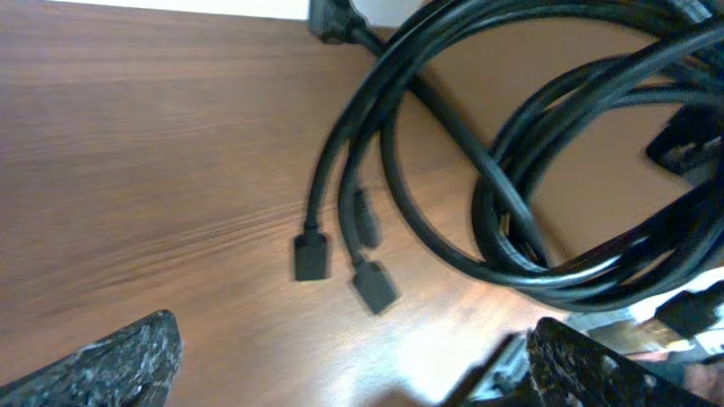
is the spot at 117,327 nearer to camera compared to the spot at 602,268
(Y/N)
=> N
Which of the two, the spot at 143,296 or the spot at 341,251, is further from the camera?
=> the spot at 341,251
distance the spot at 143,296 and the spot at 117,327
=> I get 0.035 m.
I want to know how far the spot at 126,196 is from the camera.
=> 0.414 m.
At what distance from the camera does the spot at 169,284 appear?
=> Somewhere near 0.391 m.
